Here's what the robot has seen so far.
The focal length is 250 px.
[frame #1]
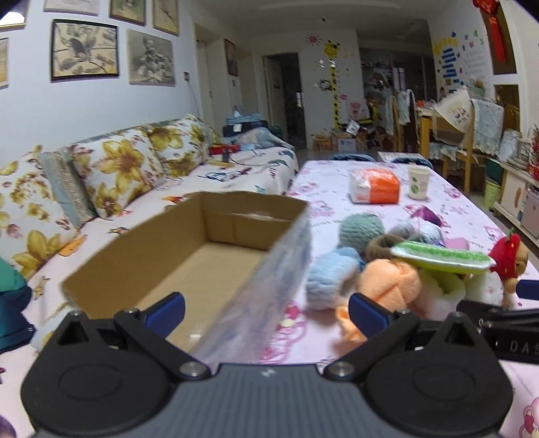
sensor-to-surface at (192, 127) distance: 4.8 ft.
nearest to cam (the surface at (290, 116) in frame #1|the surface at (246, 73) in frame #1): The surface at (246, 73) in frame #1.
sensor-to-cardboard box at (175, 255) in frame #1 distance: 1.2 ft.
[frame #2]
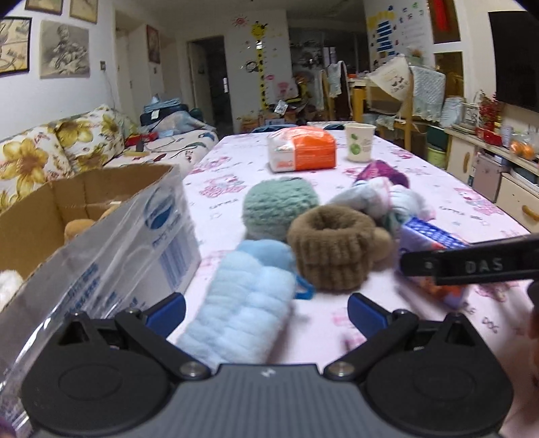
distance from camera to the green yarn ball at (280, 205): 0.7 ft.
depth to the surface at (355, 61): 11.6 ft.
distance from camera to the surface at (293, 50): 11.3 ft.
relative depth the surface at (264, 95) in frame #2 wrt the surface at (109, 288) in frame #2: 10.7 ft.
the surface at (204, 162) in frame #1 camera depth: 5.1 ft.
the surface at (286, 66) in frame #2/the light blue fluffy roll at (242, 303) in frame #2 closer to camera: The light blue fluffy roll at (242, 303) in frame #2.
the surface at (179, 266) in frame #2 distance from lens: 0.6 ft.
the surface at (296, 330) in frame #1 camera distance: 0.8 ft.
